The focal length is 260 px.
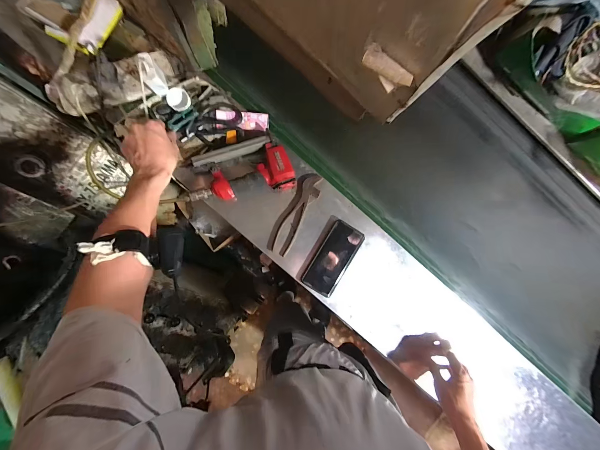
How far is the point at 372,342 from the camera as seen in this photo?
610 mm

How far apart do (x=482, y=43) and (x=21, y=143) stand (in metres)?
1.137

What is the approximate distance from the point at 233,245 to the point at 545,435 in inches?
51.23

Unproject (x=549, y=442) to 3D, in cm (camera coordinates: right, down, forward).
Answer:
(61.6, 53.9, 64.4)

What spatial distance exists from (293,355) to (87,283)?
1.304 ft

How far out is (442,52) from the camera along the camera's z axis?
16.4 cm

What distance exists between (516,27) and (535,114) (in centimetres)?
22.8

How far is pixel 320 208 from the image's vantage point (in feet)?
2.005

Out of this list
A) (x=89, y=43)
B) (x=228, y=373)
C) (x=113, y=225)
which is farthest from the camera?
(x=228, y=373)

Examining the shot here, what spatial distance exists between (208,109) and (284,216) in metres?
0.292

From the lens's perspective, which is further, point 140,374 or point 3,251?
point 3,251

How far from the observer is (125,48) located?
585 millimetres

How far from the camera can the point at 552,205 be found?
739 mm

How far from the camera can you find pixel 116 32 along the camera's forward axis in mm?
580

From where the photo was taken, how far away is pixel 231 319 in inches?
55.36

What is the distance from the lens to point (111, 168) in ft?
2.328

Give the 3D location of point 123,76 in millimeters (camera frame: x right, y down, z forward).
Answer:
(-373, -314, 550)

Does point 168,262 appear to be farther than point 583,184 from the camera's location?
No

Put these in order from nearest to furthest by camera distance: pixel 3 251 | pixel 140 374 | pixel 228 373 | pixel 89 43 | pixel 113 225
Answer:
1. pixel 140 374
2. pixel 113 225
3. pixel 89 43
4. pixel 3 251
5. pixel 228 373

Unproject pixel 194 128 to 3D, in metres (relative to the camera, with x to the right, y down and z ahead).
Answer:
(-0.233, -0.213, 0.575)

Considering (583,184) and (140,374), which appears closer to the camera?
(140,374)

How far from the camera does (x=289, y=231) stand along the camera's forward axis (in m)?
0.603
